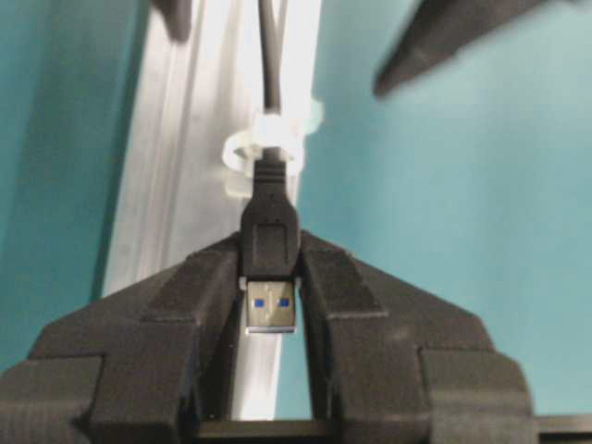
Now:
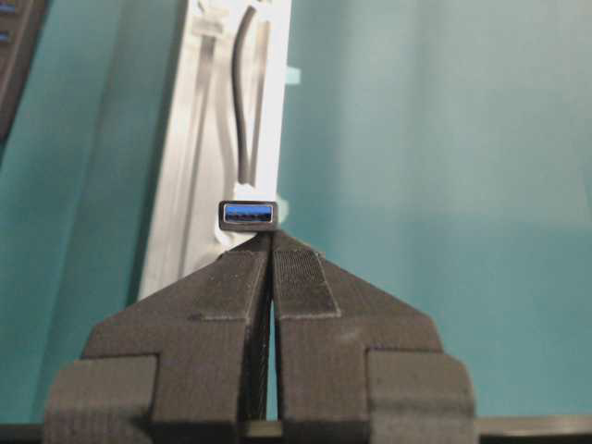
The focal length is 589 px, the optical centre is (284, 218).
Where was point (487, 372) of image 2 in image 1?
[561, 337]
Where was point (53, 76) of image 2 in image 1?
out of view
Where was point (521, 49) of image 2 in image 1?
out of view
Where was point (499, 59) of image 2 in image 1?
out of view
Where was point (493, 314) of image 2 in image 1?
[573, 263]
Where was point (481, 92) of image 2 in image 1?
out of view
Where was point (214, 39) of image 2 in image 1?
out of view
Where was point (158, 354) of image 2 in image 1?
on the gripper
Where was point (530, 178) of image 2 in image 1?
out of view
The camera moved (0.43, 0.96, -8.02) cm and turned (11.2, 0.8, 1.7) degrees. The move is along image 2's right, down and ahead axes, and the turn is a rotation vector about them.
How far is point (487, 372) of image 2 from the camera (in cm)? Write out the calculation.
Match in image 1: (561, 337)
Lens distortion: small
Without the rotation = (561, 337) rotated by (-11.2, -0.8, -1.7) degrees = (573, 453)
Shift in x = 573 − 487 = 86 px
Pixels from centre = 573 − 284 = 289 px
Depth = (focal length × move right − pixels from centre × move ahead) ÷ shift = (589 × 0.43 − 289 × (-8.02)) ÷ 86 = (253.27 − (-2317.78)) ÷ 86 = 2571.05 ÷ 86 = 29.9 cm
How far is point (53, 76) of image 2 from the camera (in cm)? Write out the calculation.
Match in image 1: out of view, so can't triangulate
Estimated depth ≈ 33.8 cm
